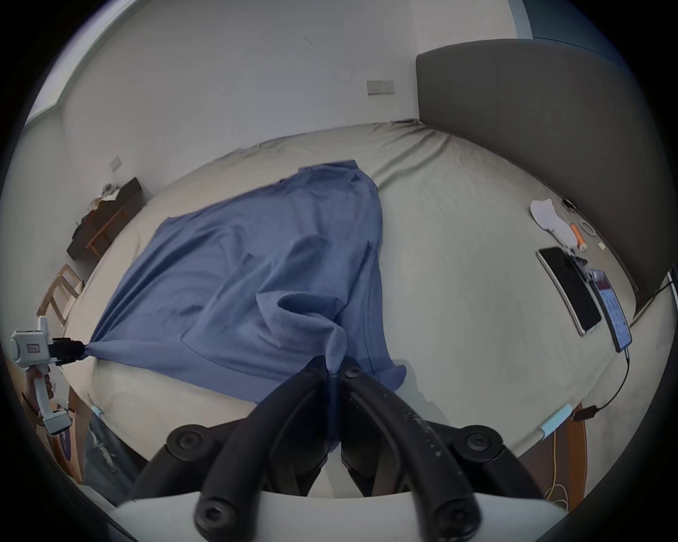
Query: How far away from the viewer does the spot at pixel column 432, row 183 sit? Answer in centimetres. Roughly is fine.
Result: 38 centimetres
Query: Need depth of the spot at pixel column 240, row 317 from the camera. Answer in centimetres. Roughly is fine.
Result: 20 centimetres
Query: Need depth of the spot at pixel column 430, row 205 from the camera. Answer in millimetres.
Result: 326 millimetres
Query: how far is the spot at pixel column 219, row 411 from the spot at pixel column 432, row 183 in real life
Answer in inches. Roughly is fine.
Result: 21 inches
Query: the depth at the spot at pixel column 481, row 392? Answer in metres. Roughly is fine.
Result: 0.13 metres
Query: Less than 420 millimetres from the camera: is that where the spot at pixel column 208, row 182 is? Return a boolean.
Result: false
